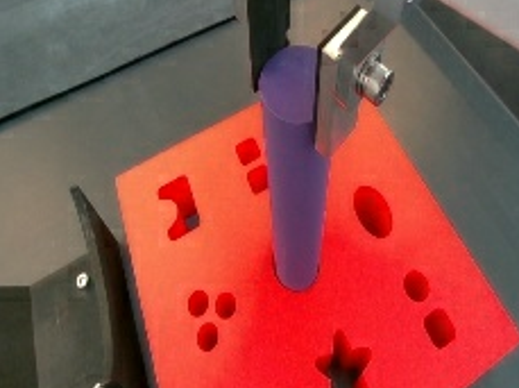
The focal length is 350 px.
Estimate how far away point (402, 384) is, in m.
0.23
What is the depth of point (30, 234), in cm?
33.2
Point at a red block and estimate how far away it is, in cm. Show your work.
Pixel: (400, 309)
Edge pixels: (154, 368), (440, 214)
Size in the image = sqrt((440 - 154)^2 + (368 - 214)^2) = 325 px
Real size ≈ 22.4 cm
Depth = focal length * real size / size in the image = 350 * 22.4 / 325 = 24.1 cm
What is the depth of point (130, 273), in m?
0.31
